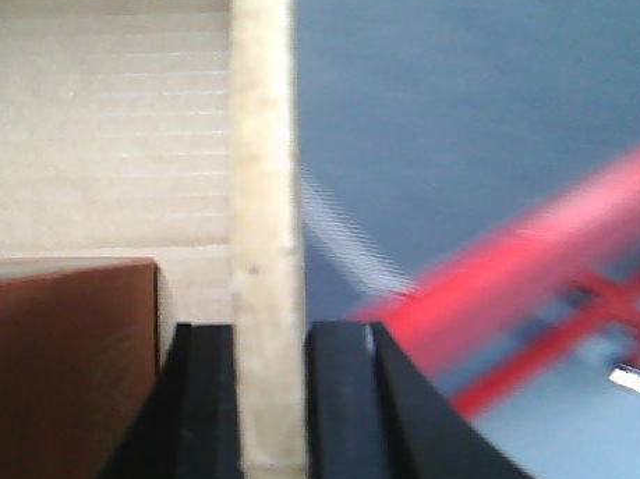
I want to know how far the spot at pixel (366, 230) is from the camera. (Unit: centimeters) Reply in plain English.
The spot at pixel (366, 230) lies at roughly 53.5 cm from the camera.

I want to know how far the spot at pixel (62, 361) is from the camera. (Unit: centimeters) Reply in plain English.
The spot at pixel (62, 361) lies at roughly 16.5 cm from the camera.

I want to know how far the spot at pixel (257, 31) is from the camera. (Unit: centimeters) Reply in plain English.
The spot at pixel (257, 31) lies at roughly 9.3 cm from the camera.

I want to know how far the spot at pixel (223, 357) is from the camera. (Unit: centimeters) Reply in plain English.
The spot at pixel (223, 357) lies at roughly 10.0 cm from the camera.

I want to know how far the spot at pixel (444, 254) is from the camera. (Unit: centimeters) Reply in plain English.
The spot at pixel (444, 254) lies at roughly 52.9 cm from the camera.

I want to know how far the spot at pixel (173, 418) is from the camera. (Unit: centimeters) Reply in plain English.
The spot at pixel (173, 418) lies at roughly 9.0 cm from the camera.

